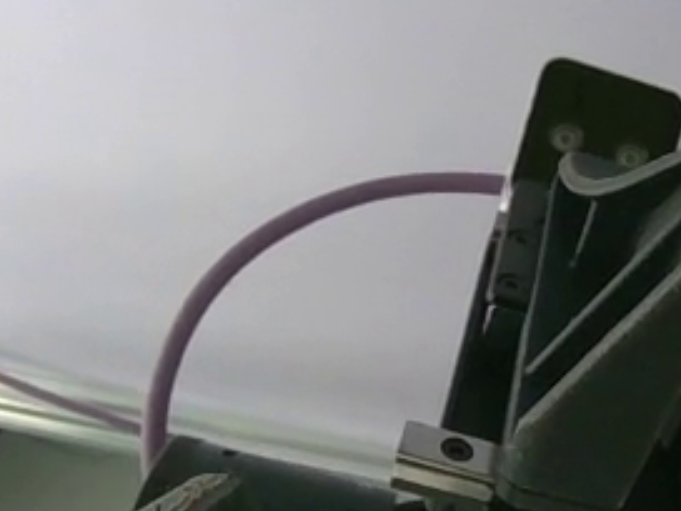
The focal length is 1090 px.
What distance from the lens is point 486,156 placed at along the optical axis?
578 mm

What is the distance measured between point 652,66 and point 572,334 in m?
0.356

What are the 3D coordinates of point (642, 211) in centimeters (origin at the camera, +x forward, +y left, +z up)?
(20.2, -5.7, 0.9)

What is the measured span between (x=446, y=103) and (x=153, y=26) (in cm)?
15.9

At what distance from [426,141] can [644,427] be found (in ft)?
1.416

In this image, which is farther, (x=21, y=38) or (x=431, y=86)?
(x=21, y=38)

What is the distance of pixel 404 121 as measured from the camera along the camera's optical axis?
23.03 inches

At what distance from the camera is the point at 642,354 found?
0.158 metres

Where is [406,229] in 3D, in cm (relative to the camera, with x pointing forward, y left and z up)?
(63.0, -4.0, 1.5)

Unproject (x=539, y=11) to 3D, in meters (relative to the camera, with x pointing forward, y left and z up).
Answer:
(0.516, -0.095, 0.115)

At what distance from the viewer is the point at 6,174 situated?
0.719m

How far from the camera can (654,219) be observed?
19.7cm

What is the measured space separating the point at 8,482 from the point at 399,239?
2.745 meters

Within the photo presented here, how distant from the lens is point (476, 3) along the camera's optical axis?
0.526m

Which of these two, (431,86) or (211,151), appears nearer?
(431,86)

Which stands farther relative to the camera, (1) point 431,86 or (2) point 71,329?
(2) point 71,329

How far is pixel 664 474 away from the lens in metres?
0.173

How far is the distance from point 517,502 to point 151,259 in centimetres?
56.1

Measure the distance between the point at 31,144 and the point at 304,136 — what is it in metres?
0.178

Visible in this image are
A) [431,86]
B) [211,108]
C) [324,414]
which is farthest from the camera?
[324,414]

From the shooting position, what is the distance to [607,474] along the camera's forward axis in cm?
17.1

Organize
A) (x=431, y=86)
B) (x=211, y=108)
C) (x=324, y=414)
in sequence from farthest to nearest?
1. (x=324, y=414)
2. (x=211, y=108)
3. (x=431, y=86)

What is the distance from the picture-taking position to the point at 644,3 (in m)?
0.493
